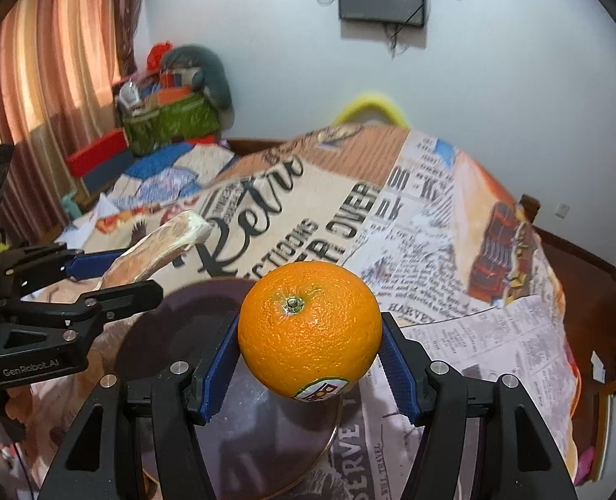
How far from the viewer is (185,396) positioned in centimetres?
6.3

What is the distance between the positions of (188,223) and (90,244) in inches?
13.11

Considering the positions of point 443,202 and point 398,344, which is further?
point 443,202

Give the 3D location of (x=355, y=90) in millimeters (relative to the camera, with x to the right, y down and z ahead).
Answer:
(241, -812, 1114)

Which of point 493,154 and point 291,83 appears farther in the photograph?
point 291,83

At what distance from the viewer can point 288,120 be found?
137.1cm

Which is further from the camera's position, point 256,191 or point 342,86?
point 342,86

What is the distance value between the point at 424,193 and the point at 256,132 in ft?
4.577

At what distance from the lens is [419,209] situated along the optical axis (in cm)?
35.7

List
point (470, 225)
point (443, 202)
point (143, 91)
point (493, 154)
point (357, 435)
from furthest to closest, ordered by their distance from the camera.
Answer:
point (143, 91) > point (493, 154) > point (443, 202) > point (470, 225) > point (357, 435)

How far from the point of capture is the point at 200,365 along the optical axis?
0.243 ft

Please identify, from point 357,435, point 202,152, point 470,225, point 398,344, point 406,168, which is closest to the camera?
point 398,344

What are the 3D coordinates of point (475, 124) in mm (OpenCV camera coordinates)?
(821, -621, 956)

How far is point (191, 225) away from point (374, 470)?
20.1 cm

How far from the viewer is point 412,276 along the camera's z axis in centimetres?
25.6

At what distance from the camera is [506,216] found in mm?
343

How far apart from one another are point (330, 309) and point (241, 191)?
311mm

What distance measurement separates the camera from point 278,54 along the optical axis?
3.599ft

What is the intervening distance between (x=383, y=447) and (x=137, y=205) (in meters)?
0.864

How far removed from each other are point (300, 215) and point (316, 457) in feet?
0.941

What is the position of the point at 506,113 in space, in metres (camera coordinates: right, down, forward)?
(0.960, -0.667, 0.828)

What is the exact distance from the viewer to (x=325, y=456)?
0.136 m

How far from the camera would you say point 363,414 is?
157mm
